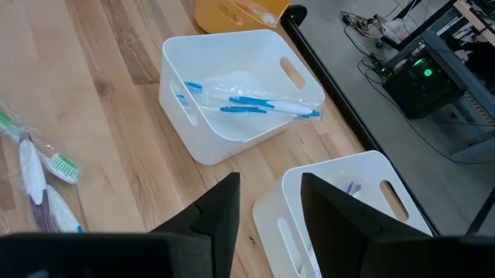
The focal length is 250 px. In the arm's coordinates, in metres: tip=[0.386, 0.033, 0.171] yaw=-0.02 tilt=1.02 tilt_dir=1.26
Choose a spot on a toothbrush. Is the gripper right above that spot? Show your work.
Toothbrush: pixel (32, 170)
Going straight down, the gripper lands at: (180, 252)
Offset right in the picture ~ -0.141 m
Offset up in the picture ~ 0.053 m
Picture right, in the arm's axes = (cos(yaw), sin(yaw)) = (cos(-0.02), sin(-0.02)) = (1.000, -0.020)
Picture up, in the arm's axes = (-sin(yaw), cos(yaw)) = (0.020, 1.000)
Move = offset right * picture right + offset up * picture up = -0.141 * (1.000, -0.020) + 0.053 * (0.020, 1.000) = (-0.140, 0.056) m
Goal = tip + move = (0.386, 0.033) + (-0.140, 0.056) = (0.246, 0.089) m
Distance to move = sqrt((-0.140)**2 + 0.056**2) = 0.151 m
Lined up (within 0.02 m)? 0.151 >= 0.02, so no
